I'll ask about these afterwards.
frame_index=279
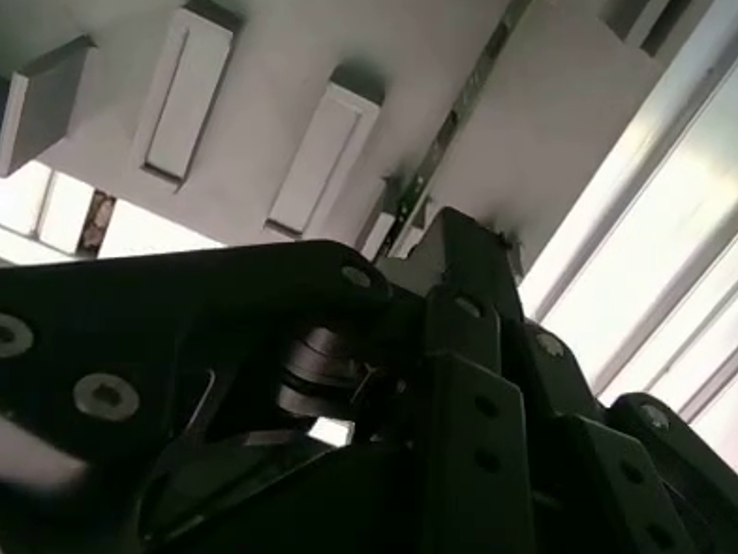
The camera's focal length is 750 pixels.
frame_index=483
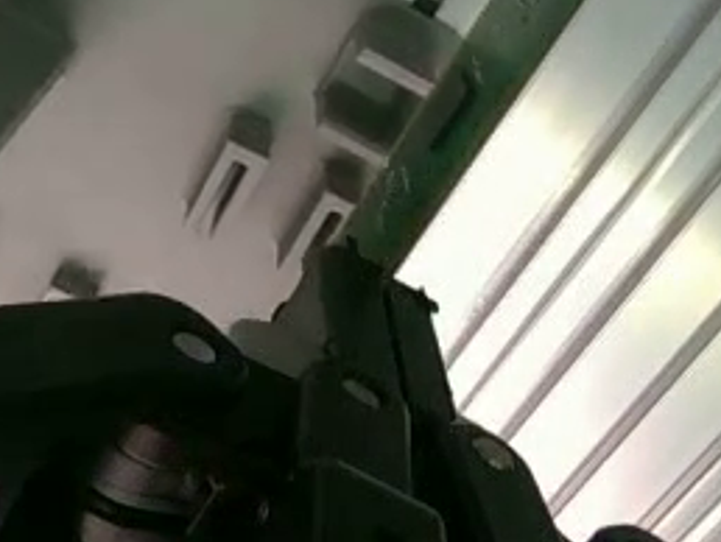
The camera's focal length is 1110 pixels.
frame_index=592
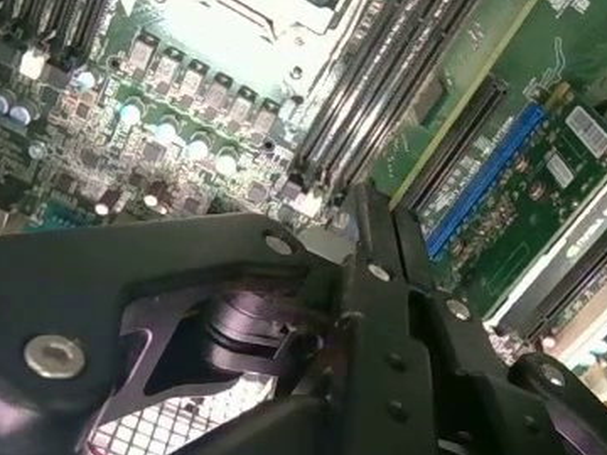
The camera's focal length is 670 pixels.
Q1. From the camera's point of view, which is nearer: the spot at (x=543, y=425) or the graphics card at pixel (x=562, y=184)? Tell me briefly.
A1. The nearer one is the spot at (x=543, y=425).

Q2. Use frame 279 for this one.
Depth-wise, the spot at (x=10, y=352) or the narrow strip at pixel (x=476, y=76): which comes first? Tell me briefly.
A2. The closer one is the spot at (x=10, y=352).

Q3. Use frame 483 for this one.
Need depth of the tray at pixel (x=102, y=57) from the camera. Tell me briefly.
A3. I'd estimate 37.3 cm.

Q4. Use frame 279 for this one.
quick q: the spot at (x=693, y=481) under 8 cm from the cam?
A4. No

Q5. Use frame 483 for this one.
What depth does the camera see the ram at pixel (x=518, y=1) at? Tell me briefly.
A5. Close to 17.8 cm.

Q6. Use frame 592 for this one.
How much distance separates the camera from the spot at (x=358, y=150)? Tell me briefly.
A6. Around 27.0 cm.

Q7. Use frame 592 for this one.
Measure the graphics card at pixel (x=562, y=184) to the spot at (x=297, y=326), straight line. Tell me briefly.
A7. About 12.8 cm apart.

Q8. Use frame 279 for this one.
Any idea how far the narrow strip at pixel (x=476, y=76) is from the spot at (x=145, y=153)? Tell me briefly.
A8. Straight line: 10.7 cm.

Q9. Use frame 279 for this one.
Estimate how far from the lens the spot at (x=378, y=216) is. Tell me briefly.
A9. That's 23.8 cm.

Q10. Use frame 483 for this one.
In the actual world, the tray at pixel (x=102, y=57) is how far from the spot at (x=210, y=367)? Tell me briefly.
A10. It comes to 27.7 cm.

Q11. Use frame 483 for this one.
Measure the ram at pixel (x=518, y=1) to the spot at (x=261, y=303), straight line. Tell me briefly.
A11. The distance is about 24.9 cm.

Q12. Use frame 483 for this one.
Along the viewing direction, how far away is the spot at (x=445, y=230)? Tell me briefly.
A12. The depth is 41.3 cm.

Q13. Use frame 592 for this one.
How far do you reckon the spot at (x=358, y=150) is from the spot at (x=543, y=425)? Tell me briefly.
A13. Just about 18.5 cm.

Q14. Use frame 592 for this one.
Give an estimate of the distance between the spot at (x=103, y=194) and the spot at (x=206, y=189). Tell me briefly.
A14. Somewhere around 4.4 cm.

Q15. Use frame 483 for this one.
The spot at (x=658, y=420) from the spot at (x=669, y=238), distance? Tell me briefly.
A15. It comes to 8.0 cm.

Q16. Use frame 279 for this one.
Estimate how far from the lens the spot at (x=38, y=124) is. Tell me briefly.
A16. 22.5 cm, roughly.

